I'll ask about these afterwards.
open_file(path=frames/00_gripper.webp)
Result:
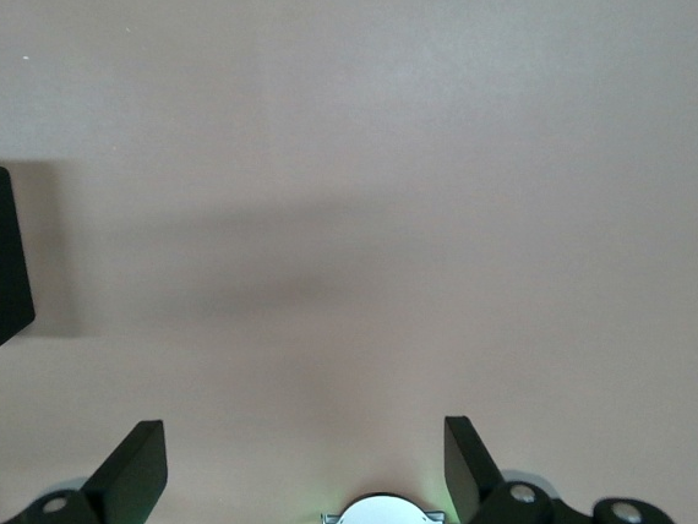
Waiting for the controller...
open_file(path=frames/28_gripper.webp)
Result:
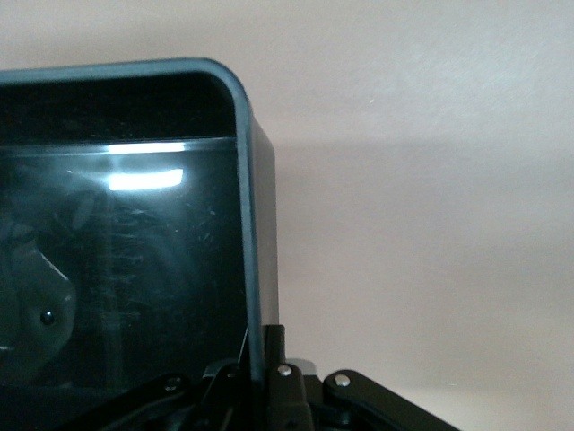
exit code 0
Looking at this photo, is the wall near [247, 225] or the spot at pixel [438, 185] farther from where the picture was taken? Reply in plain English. Depth comparison of the wall near [247, 225] and the spot at pixel [438, 185]: the farther is the spot at pixel [438, 185].
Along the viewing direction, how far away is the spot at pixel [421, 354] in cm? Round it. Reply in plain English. The spot at pixel [421, 354] appears at a camera distance of 37 cm.
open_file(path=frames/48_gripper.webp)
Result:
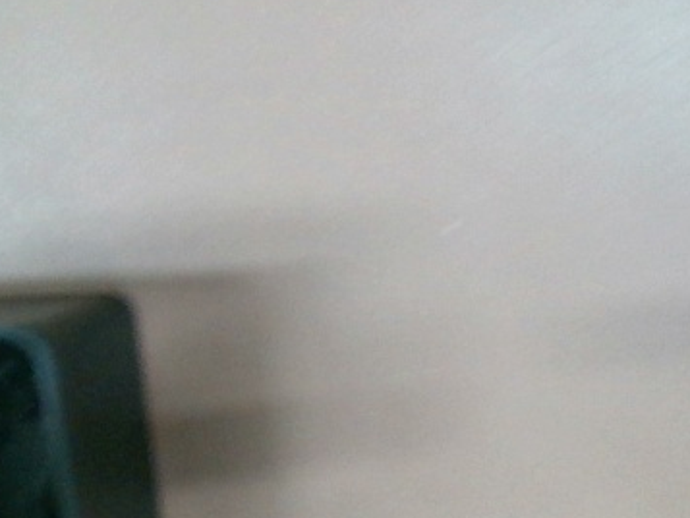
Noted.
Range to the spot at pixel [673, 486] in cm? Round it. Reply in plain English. In camera coordinates, the spot at pixel [673, 486] has a depth of 34 cm.
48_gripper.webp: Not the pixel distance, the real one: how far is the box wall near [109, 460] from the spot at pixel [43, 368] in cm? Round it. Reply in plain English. In the real scene, the box wall near [109, 460] and the spot at pixel [43, 368] are separated by 6 cm, point to point.
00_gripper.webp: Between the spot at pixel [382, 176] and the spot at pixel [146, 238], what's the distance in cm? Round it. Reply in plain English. Going straight from the spot at pixel [382, 176] to the spot at pixel [146, 238] covers 32 cm.
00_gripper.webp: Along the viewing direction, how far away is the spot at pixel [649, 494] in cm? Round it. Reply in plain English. The camera depth at the spot at pixel [649, 494] is 69 cm.
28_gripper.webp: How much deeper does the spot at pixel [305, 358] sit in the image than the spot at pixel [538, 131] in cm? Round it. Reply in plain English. The depth of the spot at pixel [305, 358] exceeds that of the spot at pixel [538, 131] by 8 cm.
